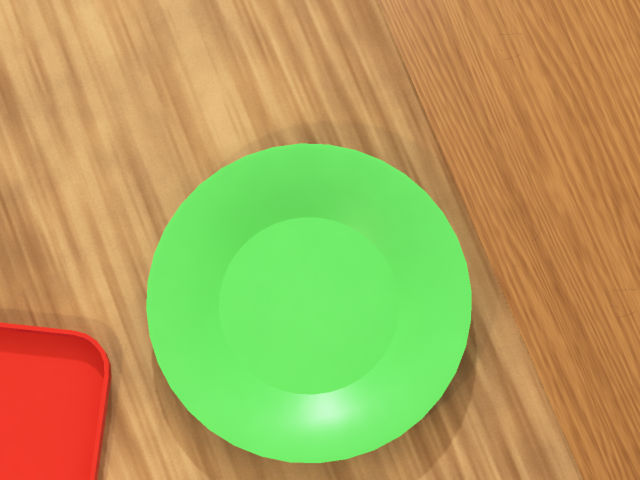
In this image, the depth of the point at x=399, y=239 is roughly 817 millimetres.
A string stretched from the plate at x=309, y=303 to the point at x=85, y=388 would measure 121 millimetres.
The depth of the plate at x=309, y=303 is 815 millimetres.
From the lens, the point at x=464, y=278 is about 805 millimetres away.
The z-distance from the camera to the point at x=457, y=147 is 1776 millimetres.
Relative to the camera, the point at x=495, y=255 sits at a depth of 1749 millimetres.
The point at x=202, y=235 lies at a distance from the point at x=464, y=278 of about 134 millimetres.
